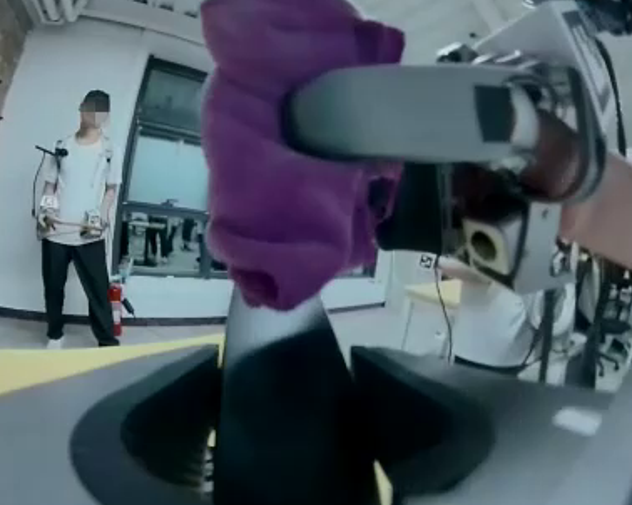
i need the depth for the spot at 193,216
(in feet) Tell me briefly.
The camera sees the spot at 193,216 at a depth of 7.5 ft.
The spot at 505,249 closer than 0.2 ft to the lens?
no
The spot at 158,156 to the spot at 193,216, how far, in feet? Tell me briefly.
Going straight from the spot at 158,156 to the spot at 193,216 covers 2.3 ft.
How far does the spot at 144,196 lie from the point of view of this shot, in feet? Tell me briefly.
The spot at 144,196 appears at a camera distance of 6.6 ft.
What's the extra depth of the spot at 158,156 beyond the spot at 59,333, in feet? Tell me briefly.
Relative to the spot at 59,333, the spot at 158,156 is further back by 2.5 ft.
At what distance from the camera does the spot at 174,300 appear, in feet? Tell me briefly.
In this image, the depth of the spot at 174,300 is roughly 6.9 ft.
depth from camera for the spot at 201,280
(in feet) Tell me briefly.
The spot at 201,280 appears at a camera distance of 7.5 ft.
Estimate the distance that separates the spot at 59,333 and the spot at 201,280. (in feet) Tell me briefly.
Between the spot at 59,333 and the spot at 201,280, the distance is 4.3 ft.
